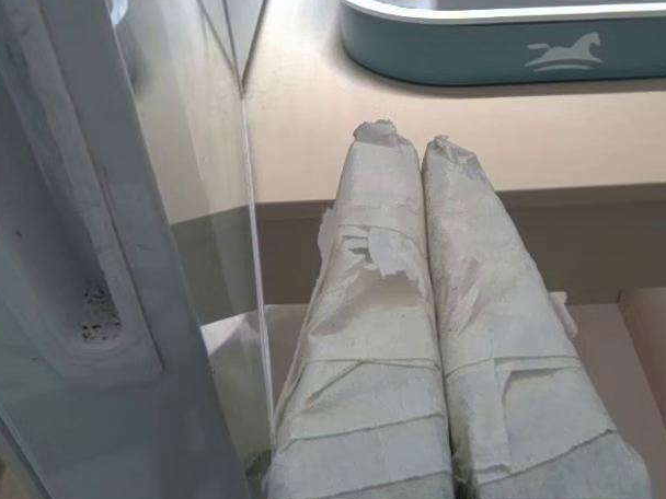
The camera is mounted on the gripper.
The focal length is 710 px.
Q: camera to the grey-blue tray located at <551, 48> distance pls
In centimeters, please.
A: About 51.7 centimetres.
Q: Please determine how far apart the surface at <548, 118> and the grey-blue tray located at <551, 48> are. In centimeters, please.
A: About 5.8 centimetres.
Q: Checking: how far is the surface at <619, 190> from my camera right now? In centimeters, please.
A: About 44.4 centimetres.
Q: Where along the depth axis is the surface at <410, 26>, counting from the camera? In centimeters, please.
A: About 52.1 centimetres.
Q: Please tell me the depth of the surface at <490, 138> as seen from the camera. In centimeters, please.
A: About 49.1 centimetres.
